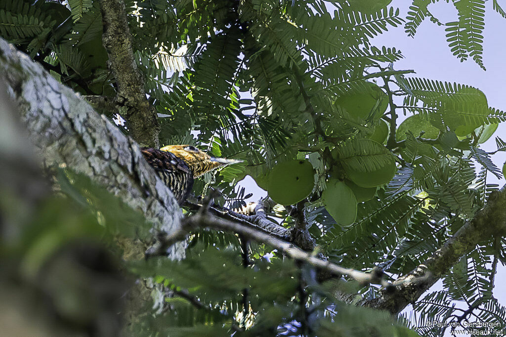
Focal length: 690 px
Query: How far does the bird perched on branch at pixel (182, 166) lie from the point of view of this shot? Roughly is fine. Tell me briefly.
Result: The bird perched on branch at pixel (182, 166) appears at a camera distance of 0.64 m.
